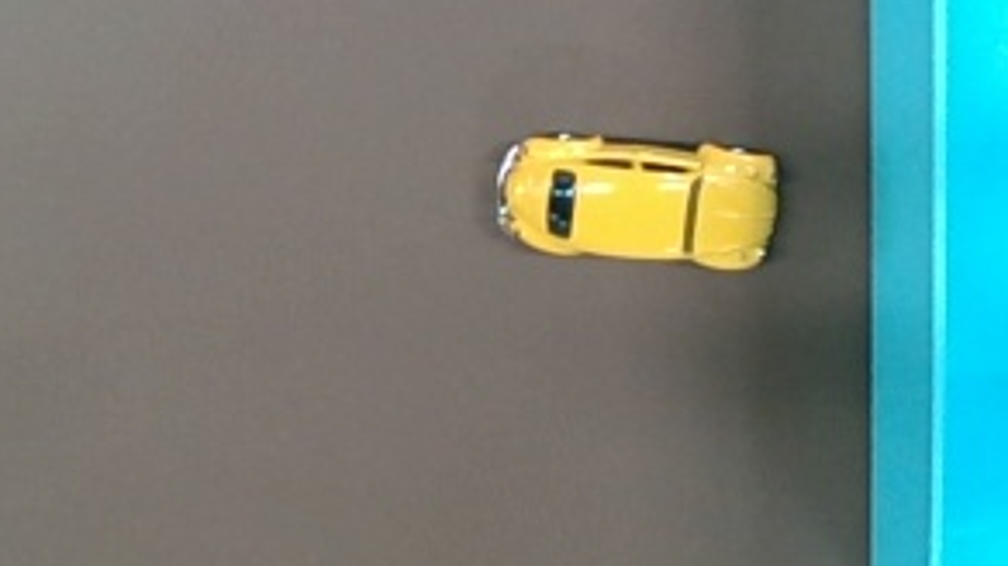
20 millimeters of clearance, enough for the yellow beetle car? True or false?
False

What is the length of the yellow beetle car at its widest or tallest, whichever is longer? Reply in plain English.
Around 106 millimeters, longest side.

